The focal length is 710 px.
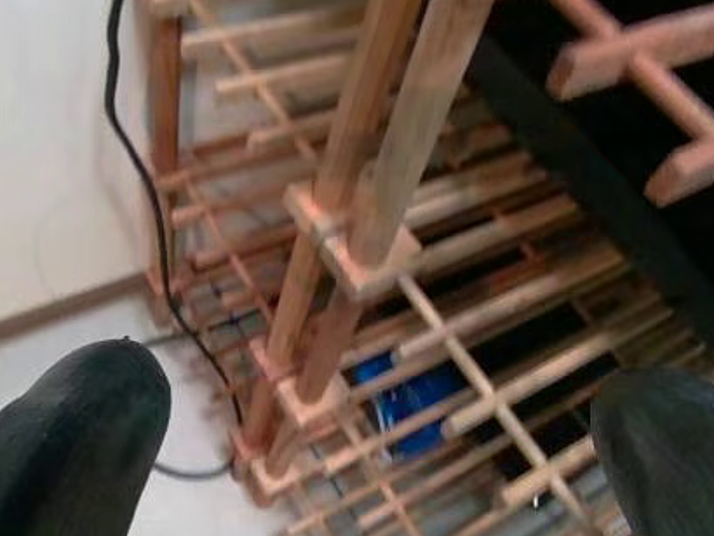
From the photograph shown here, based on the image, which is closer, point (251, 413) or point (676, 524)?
point (676, 524)

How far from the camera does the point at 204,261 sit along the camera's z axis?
0.693 m

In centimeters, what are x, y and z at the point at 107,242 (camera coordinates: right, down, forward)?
(-23.3, -2.2, 65.5)

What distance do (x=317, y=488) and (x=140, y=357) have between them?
703 mm

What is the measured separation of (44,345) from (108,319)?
76 millimetres

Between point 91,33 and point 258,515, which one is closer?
point 91,33

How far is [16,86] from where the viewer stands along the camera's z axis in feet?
1.567

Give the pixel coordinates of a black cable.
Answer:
(122, 134)

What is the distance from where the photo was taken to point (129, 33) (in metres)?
0.497

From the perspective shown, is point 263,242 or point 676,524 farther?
point 263,242

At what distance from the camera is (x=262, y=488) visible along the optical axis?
2.365 feet

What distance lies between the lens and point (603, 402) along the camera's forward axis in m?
0.100

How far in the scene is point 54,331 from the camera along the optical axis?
78.2 cm

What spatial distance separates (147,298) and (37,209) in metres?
0.266

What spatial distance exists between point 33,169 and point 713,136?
1.559 feet

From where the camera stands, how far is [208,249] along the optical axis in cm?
68.3

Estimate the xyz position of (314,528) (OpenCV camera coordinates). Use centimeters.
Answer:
(-4.6, 27.8, 73.6)

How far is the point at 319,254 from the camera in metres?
0.432
